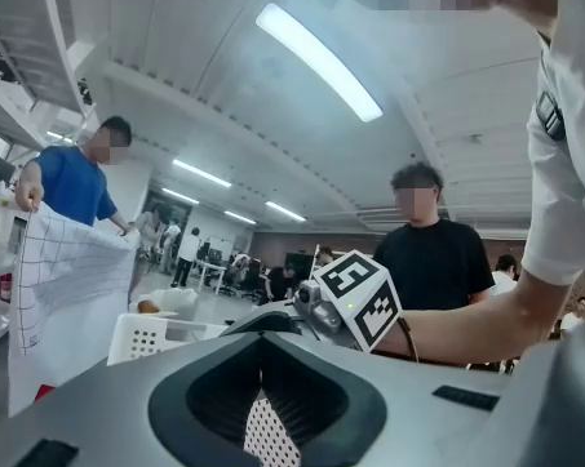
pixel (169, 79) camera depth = 176.9 centimetres
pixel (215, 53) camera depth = 146.2 centimetres
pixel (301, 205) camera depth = 518.6 centimetres
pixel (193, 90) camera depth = 198.0 centimetres
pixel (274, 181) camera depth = 417.6 centimetres
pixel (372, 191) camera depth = 368.7 centimetres
